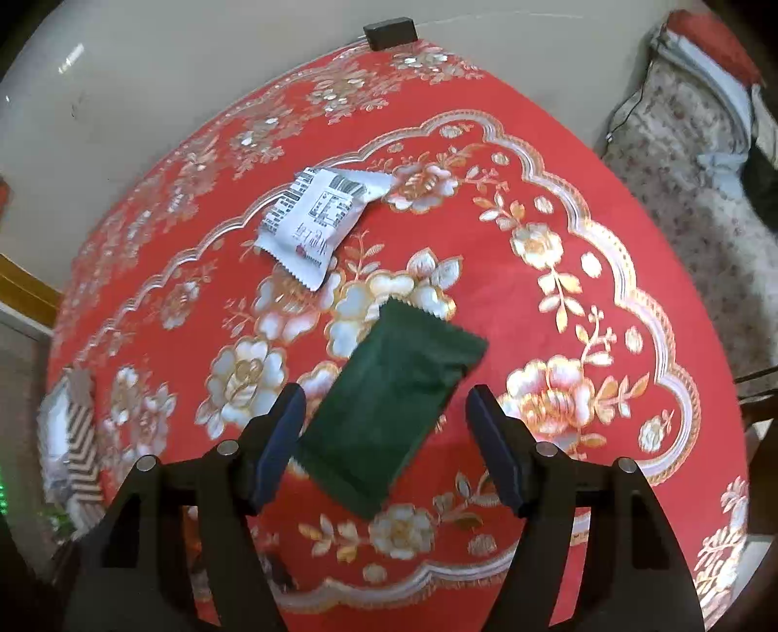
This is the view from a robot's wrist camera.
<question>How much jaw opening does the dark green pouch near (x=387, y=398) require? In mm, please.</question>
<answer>roughly 49 mm</answer>
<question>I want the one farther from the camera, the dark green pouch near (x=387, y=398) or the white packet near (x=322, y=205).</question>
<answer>the white packet</answer>
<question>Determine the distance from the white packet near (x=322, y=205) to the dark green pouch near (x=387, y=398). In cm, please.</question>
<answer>roughly 10.8 cm</answer>
